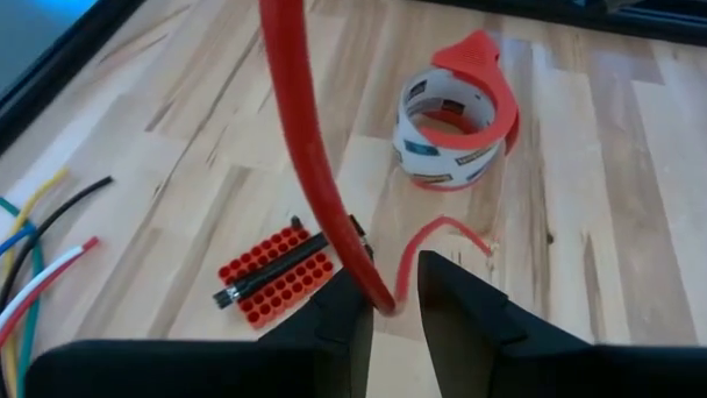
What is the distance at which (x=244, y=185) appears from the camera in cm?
29.9

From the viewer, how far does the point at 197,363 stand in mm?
34

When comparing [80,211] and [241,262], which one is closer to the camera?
[241,262]

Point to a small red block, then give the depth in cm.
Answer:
(284, 298), 24.1 cm

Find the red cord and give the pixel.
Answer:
(312, 156)

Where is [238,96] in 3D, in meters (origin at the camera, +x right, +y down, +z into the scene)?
(-0.107, -0.096, 0.352)

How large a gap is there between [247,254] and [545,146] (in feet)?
0.877

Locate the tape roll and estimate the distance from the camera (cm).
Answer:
(456, 115), 33.8 cm

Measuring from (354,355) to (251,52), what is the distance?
383 mm

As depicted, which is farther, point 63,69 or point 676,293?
point 63,69

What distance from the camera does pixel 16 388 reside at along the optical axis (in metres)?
0.214

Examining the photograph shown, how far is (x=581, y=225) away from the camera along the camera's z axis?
0.289 meters

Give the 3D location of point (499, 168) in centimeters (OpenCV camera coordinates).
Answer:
(12.3, -2.6, 31.7)

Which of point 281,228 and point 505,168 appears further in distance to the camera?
point 505,168

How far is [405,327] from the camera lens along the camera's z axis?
0.799ft

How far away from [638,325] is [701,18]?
384 millimetres

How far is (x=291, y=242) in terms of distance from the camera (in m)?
0.261

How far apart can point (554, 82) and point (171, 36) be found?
39.7 cm

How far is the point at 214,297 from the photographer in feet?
0.740

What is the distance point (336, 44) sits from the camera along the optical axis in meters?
0.397
